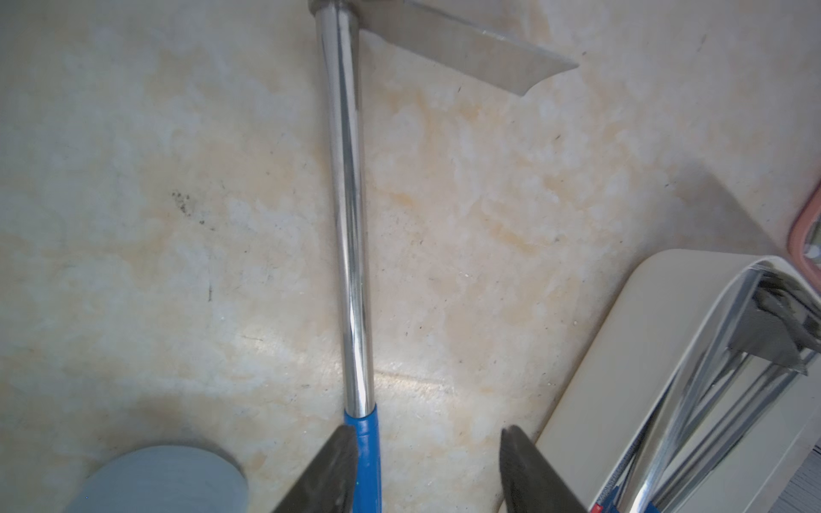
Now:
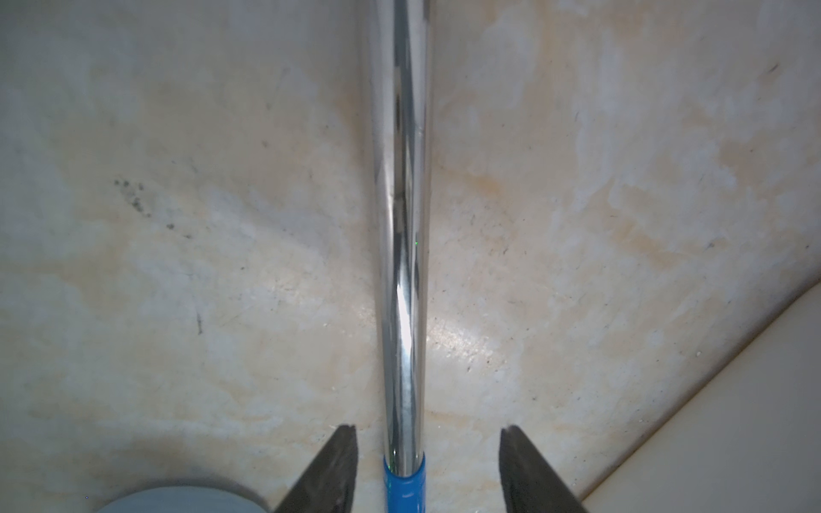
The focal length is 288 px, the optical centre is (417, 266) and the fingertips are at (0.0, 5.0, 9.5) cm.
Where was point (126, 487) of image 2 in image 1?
[123, 449]
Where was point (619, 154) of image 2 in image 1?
[482, 181]
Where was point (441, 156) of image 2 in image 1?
[374, 181]
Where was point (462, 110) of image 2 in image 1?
[384, 156]
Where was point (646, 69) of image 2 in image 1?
[486, 136]
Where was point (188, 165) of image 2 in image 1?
[219, 184]
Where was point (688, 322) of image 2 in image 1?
[559, 296]
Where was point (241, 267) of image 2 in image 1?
[245, 251]
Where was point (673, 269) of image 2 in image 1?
[537, 256]
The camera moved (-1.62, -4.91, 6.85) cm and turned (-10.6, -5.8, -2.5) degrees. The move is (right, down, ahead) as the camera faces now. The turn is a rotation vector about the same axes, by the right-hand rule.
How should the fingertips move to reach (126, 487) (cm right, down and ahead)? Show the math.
Match in image 1: (123, 449)
Lens distortion: small
With the camera's turn undone = (123, 449) rotated by (10.6, 5.8, 2.5) degrees = (192, 360)
Parallax in y = 360 - 487 = -127 px
Pixels from centre = 360 - 266 = 94 px
Depth = (focal length * move down - pixels from centre * move ahead) / parallax = (288 * (-4.91) - 94 * 6.85) / (-127) = (-1414.08 - 643.9) / (-127) = -2057.98 / (-127) = 16.2 cm
Right of the camera ≈ -16.5 cm
Down from the camera ≈ 11.7 cm
Offset = (right, down, depth) - fingertips = (-16.5, 11.7, 16.2) - (0.0, 5.0, 9.5) = (-16.5, 6.7, 6.7) cm
Between the fingers? no
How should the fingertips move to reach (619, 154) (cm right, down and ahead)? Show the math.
Match in image 1: (482, 181)
Lens distortion: small
With the camera's turn undone = (482, 181) rotated by (10.6, 5.8, 2.5) degrees = (525, 119)
Parallax in x = 525 - 619 = -94 px
Pixels from centre = 525 - 417 = 108 px
Depth = (focal length * move right - pixels from centre * move ahead) / parallax = (288 * (-1.62) - 108 * 6.85) / (-94) = (-466.56 - 739.8) / (-94) = -1206.36 / (-94) = 12.8 cm
Right of the camera ≈ 9.0 cm
Down from the camera ≈ -4.7 cm
Offset = (right, down, depth) - fingertips = (9.0, -4.7, 12.8) - (0.0, 5.0, 9.5) = (9.0, -9.7, 3.3) cm
Between the fingers? no
